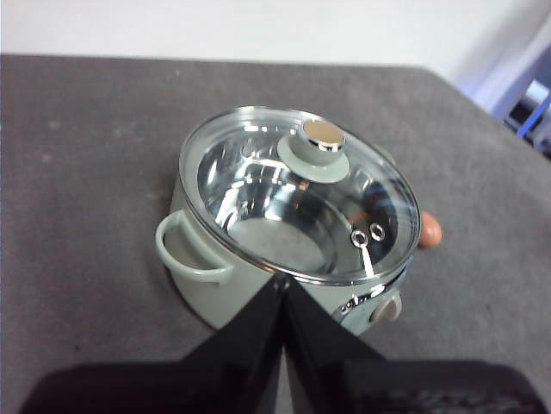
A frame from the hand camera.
Measured from the fingertips, the lid is 0.356 metres away.
